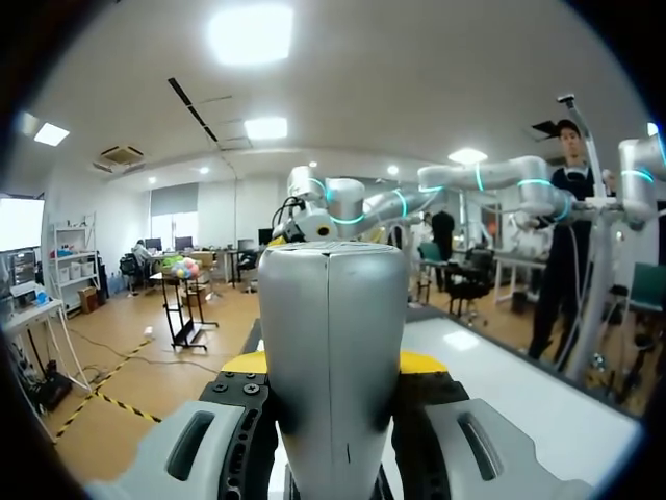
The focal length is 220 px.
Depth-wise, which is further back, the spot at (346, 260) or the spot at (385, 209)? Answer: The spot at (385, 209)
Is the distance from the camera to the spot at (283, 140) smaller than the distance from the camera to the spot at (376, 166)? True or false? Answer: True
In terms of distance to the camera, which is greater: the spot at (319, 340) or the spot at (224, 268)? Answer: The spot at (224, 268)
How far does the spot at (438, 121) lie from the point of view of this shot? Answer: 2.43 metres
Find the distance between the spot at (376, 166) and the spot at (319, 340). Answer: 4.84 metres
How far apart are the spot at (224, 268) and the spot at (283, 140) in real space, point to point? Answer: 2.97 metres
